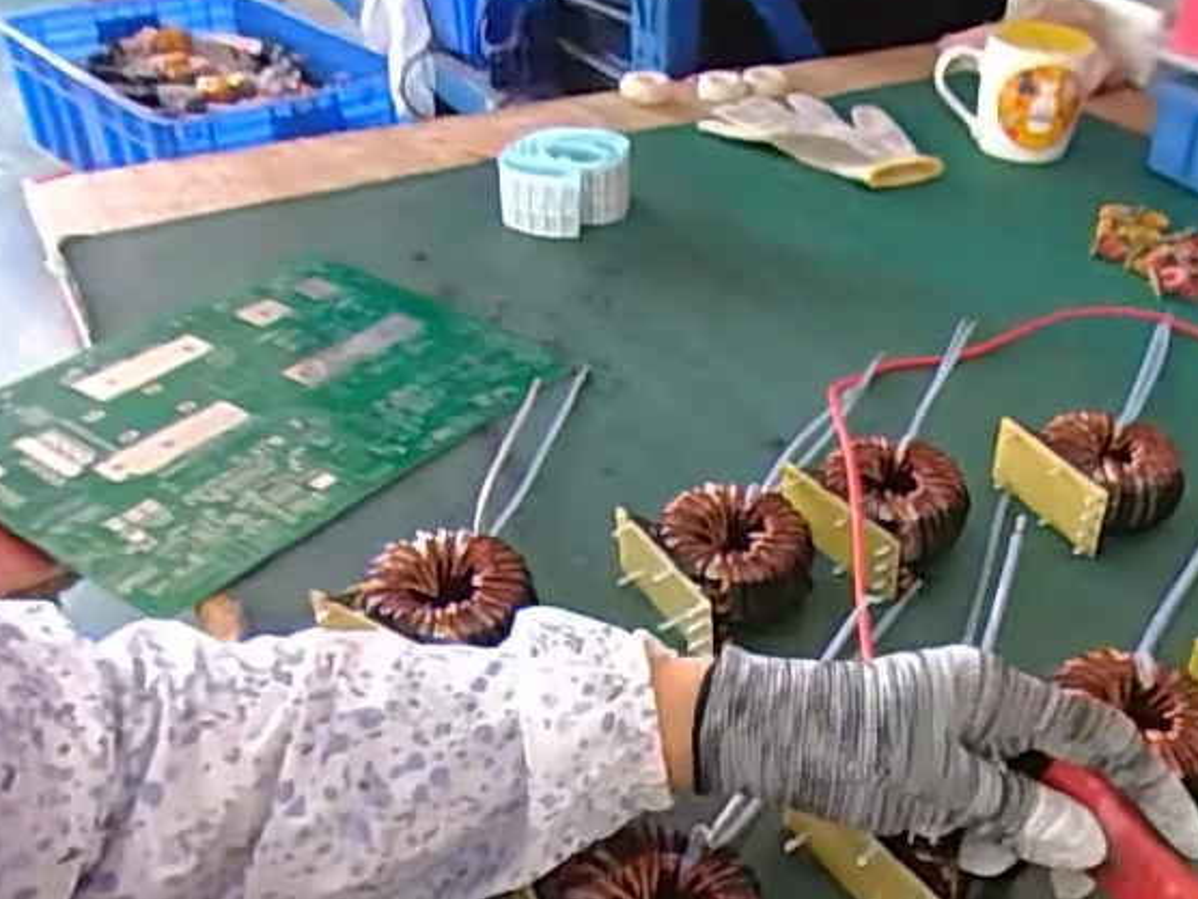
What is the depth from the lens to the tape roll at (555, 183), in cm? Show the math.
Edge pixels: (497, 183), (630, 183)
Real size parallel to the image plane ≈ 9.6 cm
Apparent size = 630 - 497 = 133 px
Focal length ≈ 1240 px
Depth = focal length · real size / apparent size = 1240 · 9.6 / 133 = 89.5 cm
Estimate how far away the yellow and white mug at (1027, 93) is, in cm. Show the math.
Edge pixels: (932, 76), (1096, 76)
Real size parallel to the image plane ≈ 13.7 cm
Apparent size = 1096 - 932 = 164 px
Depth = focal length · real size / apparent size = 1240 · 13.7 / 164 = 103.6 cm
